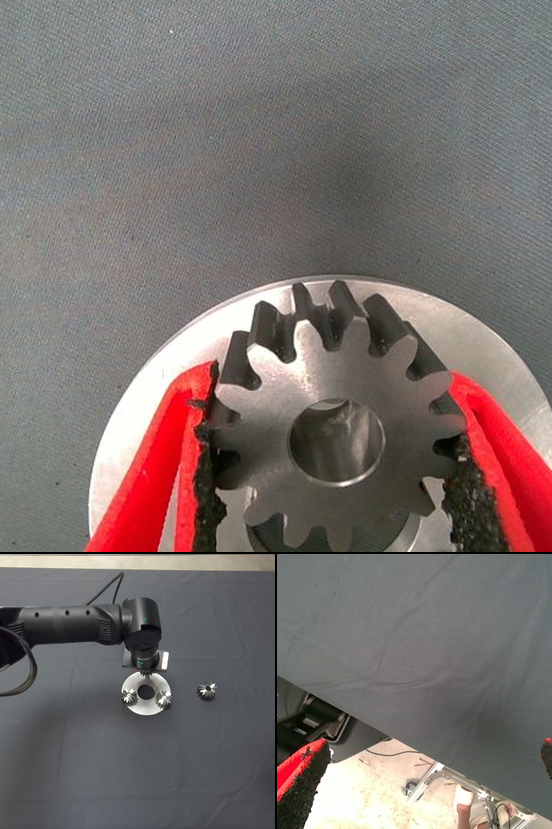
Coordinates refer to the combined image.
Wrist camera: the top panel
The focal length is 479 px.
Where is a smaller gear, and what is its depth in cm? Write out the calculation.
Pixel: (331, 436)
Edges: (217, 384), (441, 452)
Size in the image = sqrt((441 - 217)^2 + (452 - 384)^2) = 234 px
Physical size: about 3.8 cm
Distance from the camera = focal length * physical size / size in the image = 479 * 3.8 / 234 = 7.8 cm
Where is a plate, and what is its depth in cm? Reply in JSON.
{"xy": [482, 350], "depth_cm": 13.8}
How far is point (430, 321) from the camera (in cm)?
13.5
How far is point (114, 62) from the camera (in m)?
0.12
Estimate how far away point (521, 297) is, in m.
0.14
